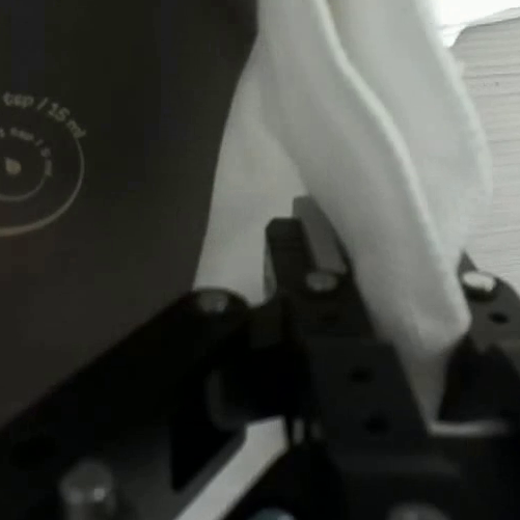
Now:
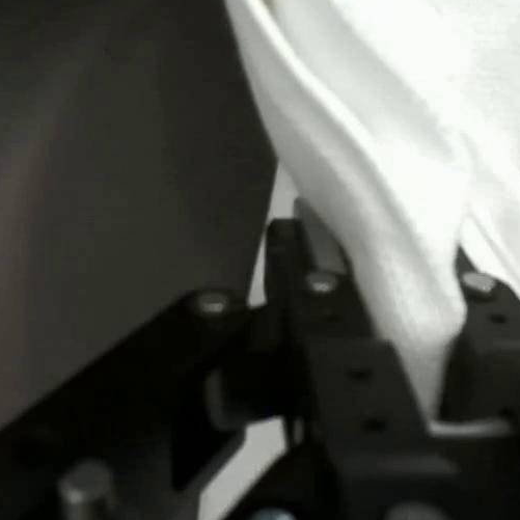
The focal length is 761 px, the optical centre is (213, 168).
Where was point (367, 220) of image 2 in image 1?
moved
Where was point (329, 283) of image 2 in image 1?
on the gripper
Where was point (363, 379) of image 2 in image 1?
on the gripper
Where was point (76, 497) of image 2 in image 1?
on the gripper
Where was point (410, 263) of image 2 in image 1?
moved
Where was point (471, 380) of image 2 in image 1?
on the gripper
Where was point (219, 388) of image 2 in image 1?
on the gripper
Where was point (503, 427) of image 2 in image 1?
on the gripper
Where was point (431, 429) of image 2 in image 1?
on the gripper
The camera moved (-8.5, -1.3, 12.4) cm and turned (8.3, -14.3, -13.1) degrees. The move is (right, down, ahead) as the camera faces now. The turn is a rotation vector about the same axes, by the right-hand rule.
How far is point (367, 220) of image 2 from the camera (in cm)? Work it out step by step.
Match in image 1: it moved, so can't triangulate
Estimated depth ≈ 13.3 cm
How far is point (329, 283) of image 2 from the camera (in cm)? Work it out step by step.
Match in image 1: it moves with the camera, so can't triangulate
Estimated depth ≈ 12.8 cm
